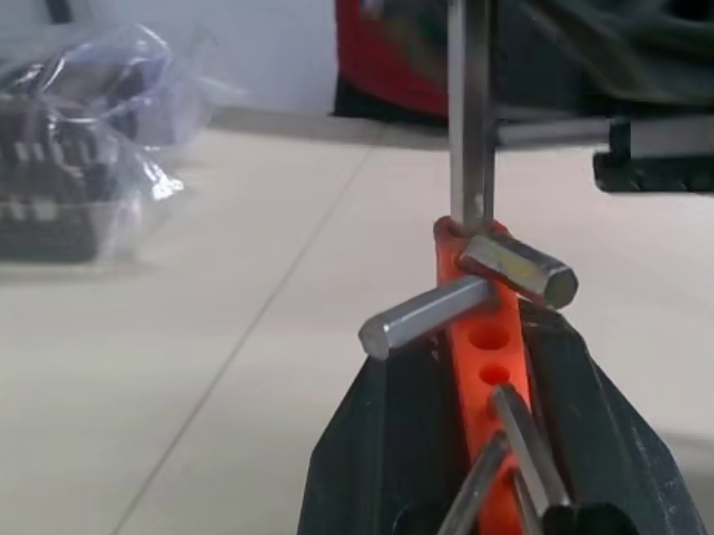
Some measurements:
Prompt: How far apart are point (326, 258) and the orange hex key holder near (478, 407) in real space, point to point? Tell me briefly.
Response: It's about 35.9 centimeters.

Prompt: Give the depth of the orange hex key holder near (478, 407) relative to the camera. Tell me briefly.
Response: Around 6.7 centimeters.

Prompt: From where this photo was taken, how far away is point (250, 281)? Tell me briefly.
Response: 39.7 centimeters, roughly.

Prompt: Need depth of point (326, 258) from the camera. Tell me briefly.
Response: The camera is 42.4 centimeters from point (326, 258).

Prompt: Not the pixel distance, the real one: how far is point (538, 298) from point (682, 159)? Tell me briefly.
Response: About 4.5 centimeters apart.

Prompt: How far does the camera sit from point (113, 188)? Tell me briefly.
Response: It's about 39.3 centimeters away.

